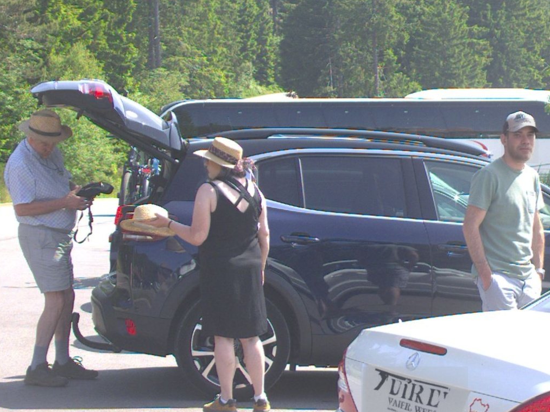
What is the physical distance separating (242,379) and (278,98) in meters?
44.0

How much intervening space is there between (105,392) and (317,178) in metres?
1.90

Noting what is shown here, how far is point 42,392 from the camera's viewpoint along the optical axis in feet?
38.9

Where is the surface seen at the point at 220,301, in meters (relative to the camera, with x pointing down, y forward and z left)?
(0.54, 10.54, 0.30)

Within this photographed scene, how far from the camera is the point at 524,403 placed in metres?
5.47

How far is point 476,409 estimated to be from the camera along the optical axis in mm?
5678

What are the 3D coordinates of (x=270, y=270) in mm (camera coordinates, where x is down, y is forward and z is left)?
(365, 10601, 28)

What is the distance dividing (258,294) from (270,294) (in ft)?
0.26

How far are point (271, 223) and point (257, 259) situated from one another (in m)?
0.22

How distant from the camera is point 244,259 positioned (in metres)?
10.5

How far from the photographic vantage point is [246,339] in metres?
10.6

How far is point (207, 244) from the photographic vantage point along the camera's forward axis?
10.5 m

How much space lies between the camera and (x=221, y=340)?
10.6 meters

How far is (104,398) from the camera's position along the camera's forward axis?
1159 cm

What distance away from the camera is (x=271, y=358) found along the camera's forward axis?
1065 centimetres

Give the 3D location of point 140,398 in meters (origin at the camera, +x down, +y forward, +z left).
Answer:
(1.17, 11.45, 0.83)
